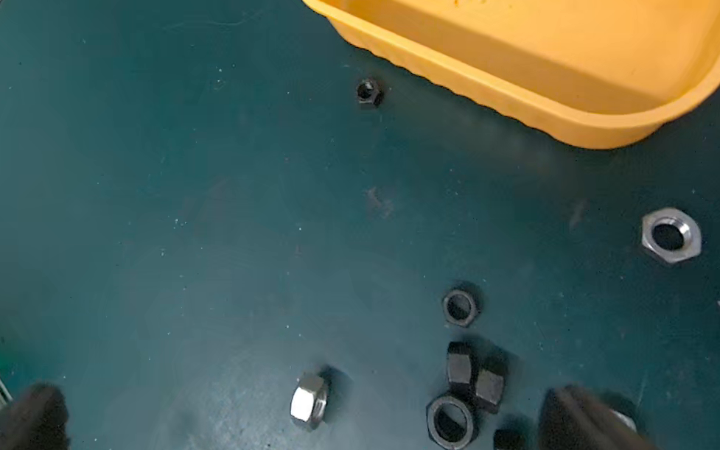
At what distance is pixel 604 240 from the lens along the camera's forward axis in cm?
29.2

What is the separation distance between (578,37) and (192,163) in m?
0.277

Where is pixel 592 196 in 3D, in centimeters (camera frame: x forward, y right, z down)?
(29.9, 12.7, -1.8)

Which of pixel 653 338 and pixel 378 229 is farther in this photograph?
pixel 378 229

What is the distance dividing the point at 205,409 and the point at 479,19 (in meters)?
0.298

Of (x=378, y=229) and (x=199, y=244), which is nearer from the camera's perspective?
(x=378, y=229)

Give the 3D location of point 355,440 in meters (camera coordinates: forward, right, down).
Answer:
(0.300, -0.005, 0.109)

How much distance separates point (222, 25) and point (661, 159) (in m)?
0.320

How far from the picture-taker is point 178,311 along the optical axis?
1.128 feet

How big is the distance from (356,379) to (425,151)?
5.36 inches

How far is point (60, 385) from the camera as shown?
35.4cm

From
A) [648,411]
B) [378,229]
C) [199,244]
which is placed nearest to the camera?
[648,411]

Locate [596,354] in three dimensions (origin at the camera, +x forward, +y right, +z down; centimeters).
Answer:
(28.3, 11.5, 5.7)

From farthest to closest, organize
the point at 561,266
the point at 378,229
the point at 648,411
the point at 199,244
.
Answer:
the point at 199,244
the point at 378,229
the point at 561,266
the point at 648,411

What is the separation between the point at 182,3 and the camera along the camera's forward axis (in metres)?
0.413

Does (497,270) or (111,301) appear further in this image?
(111,301)

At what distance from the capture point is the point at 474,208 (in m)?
0.312

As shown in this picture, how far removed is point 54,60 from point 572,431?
0.512 meters

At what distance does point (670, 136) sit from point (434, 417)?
0.192 metres

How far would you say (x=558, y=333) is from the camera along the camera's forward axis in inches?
11.34

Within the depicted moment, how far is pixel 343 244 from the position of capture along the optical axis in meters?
0.326

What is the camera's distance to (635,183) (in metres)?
0.295

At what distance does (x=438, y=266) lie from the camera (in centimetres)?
30.9
